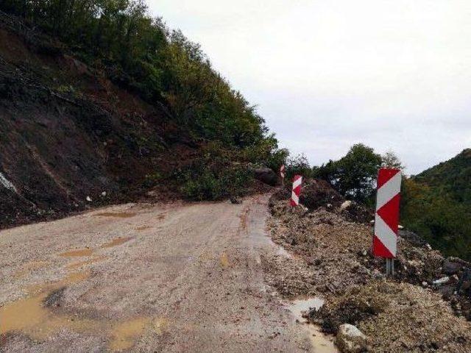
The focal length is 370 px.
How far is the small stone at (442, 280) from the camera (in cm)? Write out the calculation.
Edges: (432, 283), (450, 277)
True span ~ 25.8 cm
Span in the image = sqrt((450 - 432)**2 + (283 - 277)**2) = 19 px
Distance = focal length * true span / span in the image = 370 * 25.8 / 19 = 502.4 cm
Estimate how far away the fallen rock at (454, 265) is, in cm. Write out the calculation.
Edges: (442, 265), (463, 265)
True span ~ 31.1 cm
Span in the image = 463 - 442 = 21 px
Distance = focal length * true span / span in the image = 370 * 31.1 / 21 = 548.0 cm
